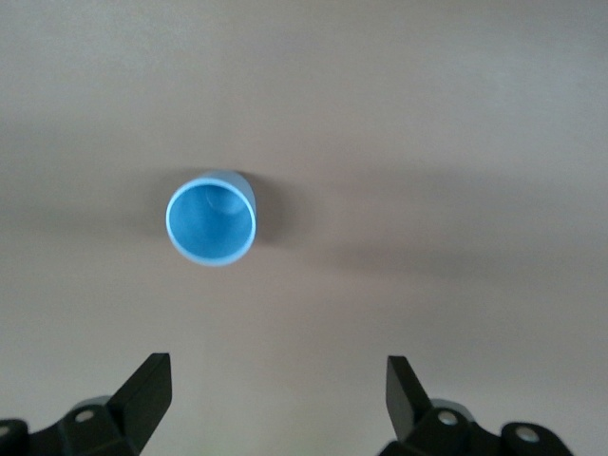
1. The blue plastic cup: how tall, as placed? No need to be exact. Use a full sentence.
In this pose, the height of the blue plastic cup is 10 centimeters.
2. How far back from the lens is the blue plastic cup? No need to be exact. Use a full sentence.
Relative to the camera, the blue plastic cup sits at a depth of 40 centimeters.
